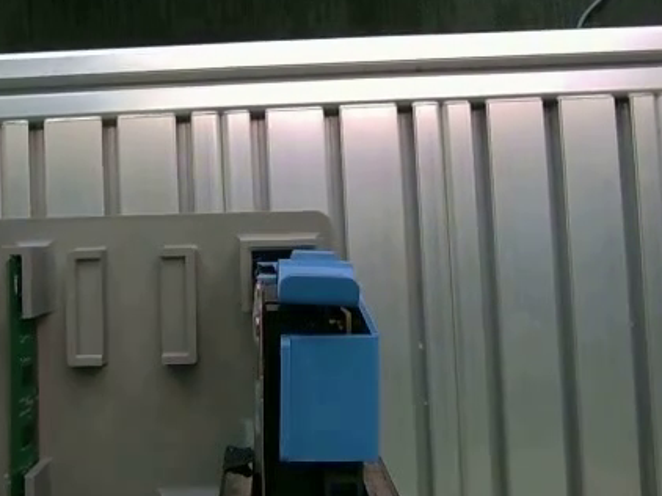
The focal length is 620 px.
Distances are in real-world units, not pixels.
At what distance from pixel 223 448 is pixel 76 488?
78 millimetres

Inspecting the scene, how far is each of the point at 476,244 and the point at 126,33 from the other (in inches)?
38.18

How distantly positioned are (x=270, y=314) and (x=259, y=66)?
8.83 inches

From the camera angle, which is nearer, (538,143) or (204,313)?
(204,313)

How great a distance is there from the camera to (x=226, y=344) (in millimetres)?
318

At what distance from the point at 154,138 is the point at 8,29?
97.1 centimetres

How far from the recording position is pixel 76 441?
311mm

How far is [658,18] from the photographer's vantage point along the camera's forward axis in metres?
1.235

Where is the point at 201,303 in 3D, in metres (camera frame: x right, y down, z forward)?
(-0.066, 0.028, 0.315)

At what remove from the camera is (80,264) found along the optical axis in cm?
30.2

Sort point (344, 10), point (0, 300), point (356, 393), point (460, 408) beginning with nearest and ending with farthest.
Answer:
1. point (356, 393)
2. point (0, 300)
3. point (460, 408)
4. point (344, 10)

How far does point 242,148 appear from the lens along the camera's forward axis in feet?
1.068

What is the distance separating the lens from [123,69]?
1.034 ft

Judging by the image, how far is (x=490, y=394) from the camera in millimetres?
345

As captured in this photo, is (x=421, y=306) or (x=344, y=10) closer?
(x=421, y=306)

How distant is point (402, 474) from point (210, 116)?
0.215m

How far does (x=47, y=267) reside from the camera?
0.991ft

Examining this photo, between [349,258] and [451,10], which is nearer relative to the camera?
[349,258]

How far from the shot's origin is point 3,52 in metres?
1.074

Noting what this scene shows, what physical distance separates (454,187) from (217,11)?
3.033 ft

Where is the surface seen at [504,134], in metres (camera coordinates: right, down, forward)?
(0.093, -0.062, 0.343)

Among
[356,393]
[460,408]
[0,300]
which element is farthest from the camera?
[460,408]

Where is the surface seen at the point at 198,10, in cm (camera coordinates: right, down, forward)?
(-24.7, -44.4, 111.7)
